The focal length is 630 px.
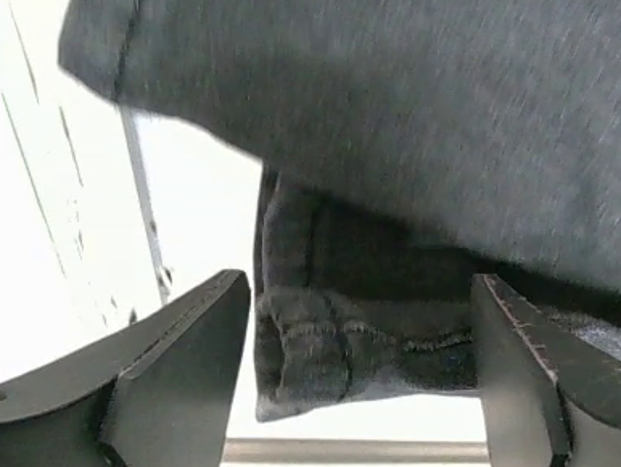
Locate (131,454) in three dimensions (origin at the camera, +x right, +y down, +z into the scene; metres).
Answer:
(-0.023, 0.029, 0.087)

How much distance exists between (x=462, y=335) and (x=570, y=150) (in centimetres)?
5.6

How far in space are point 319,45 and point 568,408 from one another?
0.101 metres

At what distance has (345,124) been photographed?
0.497 ft

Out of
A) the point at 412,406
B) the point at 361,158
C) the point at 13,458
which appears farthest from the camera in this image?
the point at 412,406

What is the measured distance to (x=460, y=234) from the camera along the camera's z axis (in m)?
0.164

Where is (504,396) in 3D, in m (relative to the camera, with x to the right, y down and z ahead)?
(0.033, 0.028, 0.105)

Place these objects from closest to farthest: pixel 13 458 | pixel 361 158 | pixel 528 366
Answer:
pixel 13 458, pixel 528 366, pixel 361 158

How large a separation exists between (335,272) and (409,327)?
24 millimetres

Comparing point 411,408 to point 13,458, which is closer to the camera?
point 13,458

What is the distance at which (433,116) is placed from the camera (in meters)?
0.153

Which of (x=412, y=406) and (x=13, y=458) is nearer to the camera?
(x=13, y=458)

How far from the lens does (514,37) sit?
0.146 meters

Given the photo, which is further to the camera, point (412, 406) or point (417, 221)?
point (412, 406)

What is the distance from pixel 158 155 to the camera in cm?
18.3

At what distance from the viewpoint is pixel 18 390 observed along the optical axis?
8.4 centimetres

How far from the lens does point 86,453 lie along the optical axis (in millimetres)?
75

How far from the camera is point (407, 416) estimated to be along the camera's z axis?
10.31 inches

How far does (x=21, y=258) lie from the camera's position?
21.3 centimetres

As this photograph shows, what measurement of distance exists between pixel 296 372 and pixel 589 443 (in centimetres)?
9.8

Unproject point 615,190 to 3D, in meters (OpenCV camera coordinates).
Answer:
(0.082, -0.011, 0.161)

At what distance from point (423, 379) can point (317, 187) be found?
5.5cm

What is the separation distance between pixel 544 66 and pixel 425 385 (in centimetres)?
8.5
